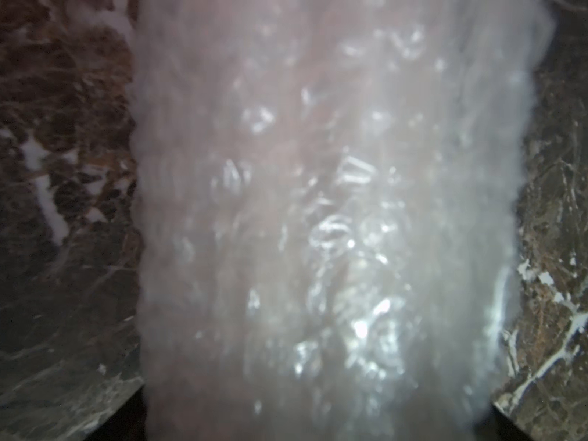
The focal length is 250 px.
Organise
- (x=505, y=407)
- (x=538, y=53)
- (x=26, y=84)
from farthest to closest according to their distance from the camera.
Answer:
(x=505, y=407) > (x=538, y=53) > (x=26, y=84)

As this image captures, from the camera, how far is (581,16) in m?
0.15

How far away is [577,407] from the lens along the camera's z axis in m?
0.18

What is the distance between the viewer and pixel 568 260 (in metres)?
0.17

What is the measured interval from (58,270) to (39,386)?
0.05 meters

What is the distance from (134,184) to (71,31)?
2.32 inches

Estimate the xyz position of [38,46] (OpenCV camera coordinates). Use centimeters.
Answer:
(-9.7, -6.2, 9.7)

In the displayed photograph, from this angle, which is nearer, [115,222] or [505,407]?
[115,222]

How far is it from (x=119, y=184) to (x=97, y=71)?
4.3cm

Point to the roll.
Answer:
(322,209)

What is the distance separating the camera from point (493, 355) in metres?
0.16

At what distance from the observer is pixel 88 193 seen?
106mm

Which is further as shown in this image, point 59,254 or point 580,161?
point 580,161

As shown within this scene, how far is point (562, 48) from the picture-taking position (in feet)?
0.49

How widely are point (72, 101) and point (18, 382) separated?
0.11m

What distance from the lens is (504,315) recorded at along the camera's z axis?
0.526 ft

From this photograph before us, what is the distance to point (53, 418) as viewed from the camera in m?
0.11

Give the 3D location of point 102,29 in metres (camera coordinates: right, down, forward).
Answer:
(-0.076, -0.072, 0.101)
